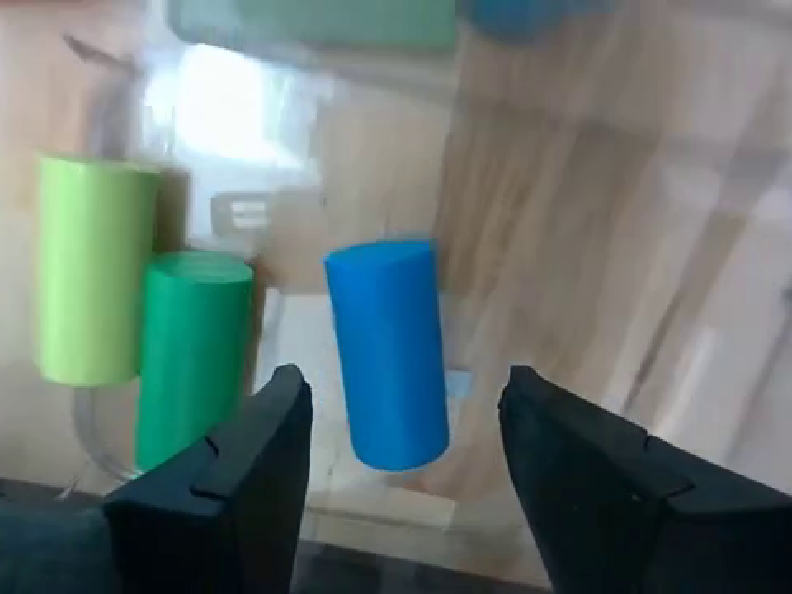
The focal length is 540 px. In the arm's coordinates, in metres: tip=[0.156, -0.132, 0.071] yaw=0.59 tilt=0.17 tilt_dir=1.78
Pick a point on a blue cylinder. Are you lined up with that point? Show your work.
Blue cylinder: pixel (385, 271)
Spot straight below the gripper: (387, 353)
Offset right in the image ≈ -0.001 m
Offset up in the image ≈ 0.022 m
Image right, in the arm's axes = (cos(yaw), sin(yaw)) = (cos(0.59), sin(0.59)) = (0.831, 0.556)
Image up, in the arm's axes = (-sin(yaw), cos(yaw)) = (-0.556, 0.831)
Move = offset right × image right + offset up × image up = -0.001 × (0.831, 0.556) + 0.022 × (-0.556, 0.831) = (-0.013, 0.018) m
Target = tip + move = (0.156, -0.132) + (-0.013, 0.018) = (0.143, -0.114) m
Length of the move = √((-0.013)² + 0.018²) = 0.022 m
Lined up (within 0.02 m)? 0.022 ≥ 0.02, so no
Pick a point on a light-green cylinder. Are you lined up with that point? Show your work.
Light-green cylinder: pixel (94, 192)
Spot straight below the gripper: (387, 353)
Offset right in the image ≈ -0.073 m
Offset up in the image ≈ 0.043 m
Image right, in the arm's axes = (cos(yaw), sin(yaw)) = (cos(0.59), sin(0.59)) = (0.831, 0.556)
Image up, in the arm's axes = (-sin(yaw), cos(yaw)) = (-0.556, 0.831)
Move = offset right × image right + offset up × image up = -0.073 × (0.831, 0.556) + 0.043 × (-0.556, 0.831) = (-0.085, -0.005) m
Target = tip + move = (0.156, -0.132) + (-0.085, -0.005) = (0.071, -0.137) m
Length of the move = √((-0.085)² + (-0.005)²) = 0.085 m
Lined up (within 0.02 m)? 0.085 ≥ 0.02, so no
